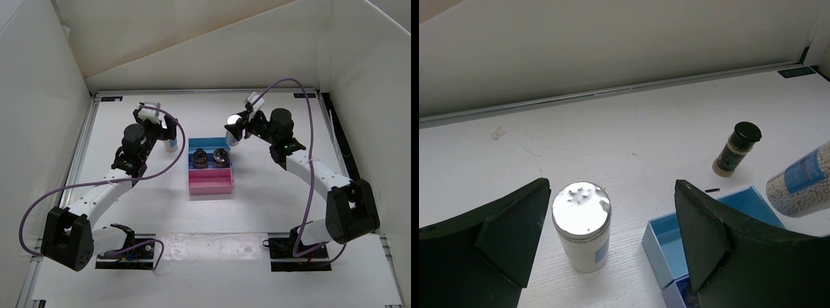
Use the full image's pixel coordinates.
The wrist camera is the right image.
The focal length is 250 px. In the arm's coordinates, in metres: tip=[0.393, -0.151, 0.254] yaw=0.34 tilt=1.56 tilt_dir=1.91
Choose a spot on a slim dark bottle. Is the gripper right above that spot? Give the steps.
Slim dark bottle: at (736, 149)
Going straight down, the gripper lands at: (600, 281)
Error right in the picture ~ 0.205 m
Error up in the picture ~ 0.181 m
Picture right, in the arm's axes = (cos(yaw), sin(yaw)) = (cos(0.34), sin(0.34)) = (0.943, 0.333)
Picture up, in the arm's axes = (-sin(yaw), cos(yaw)) = (-0.333, 0.943)
Move = error right * picture right + error up * picture up = 0.205 * (0.943, 0.333) + 0.181 * (-0.333, 0.943) = (0.133, 0.239) m
Goal = tip + move = (0.393, -0.151) + (0.133, 0.239) = (0.526, 0.088) m
Distance to move = sqrt(0.133**2 + 0.239**2) = 0.274 m
Lined up (within 0.02 m)? 0.274 >= 0.02, so no
